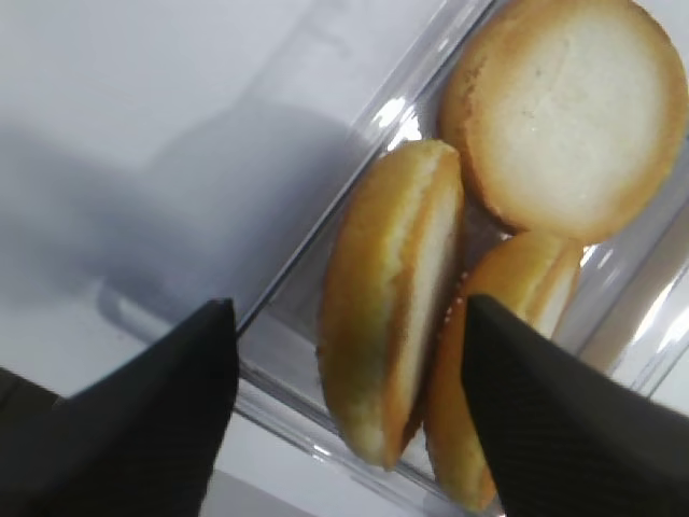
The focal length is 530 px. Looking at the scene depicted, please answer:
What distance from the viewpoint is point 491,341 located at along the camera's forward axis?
0.333 ft

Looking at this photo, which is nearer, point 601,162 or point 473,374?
point 473,374

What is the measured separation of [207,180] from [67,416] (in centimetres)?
12.3

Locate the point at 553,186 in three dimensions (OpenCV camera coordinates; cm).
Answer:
(7.7, -1.7, 19.5)

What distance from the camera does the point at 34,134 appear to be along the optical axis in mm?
170

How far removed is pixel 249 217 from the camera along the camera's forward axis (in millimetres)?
191

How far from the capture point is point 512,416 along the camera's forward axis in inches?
3.65

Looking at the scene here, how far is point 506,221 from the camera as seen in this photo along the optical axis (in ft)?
0.64

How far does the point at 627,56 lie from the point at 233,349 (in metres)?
0.17

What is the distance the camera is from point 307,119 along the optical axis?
190 millimetres

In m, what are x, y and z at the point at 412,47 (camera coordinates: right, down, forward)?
(0.025, -0.068, 0.194)

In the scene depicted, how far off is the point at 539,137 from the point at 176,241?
135 mm

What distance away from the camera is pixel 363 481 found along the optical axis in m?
0.22

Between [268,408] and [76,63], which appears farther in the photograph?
[268,408]

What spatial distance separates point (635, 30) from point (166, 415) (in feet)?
0.66

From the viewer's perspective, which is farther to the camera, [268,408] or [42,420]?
[268,408]

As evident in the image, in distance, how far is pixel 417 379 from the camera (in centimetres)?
14.5
